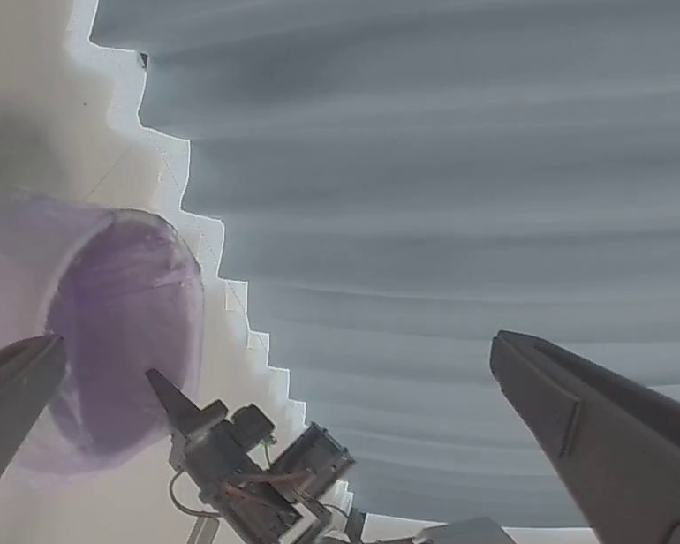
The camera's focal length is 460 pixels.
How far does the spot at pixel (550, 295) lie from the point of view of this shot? Its depth is about 82.4 cm.
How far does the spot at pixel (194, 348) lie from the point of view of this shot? Its depth is about 48.7 cm.
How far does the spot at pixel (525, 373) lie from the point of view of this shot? Its depth is about 9.4 cm.
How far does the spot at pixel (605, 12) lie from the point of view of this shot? Its depth is about 46.6 cm.
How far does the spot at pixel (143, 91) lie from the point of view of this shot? Its depth is about 67.4 cm.
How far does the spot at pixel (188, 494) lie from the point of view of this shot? Its depth is about 100.3 cm.
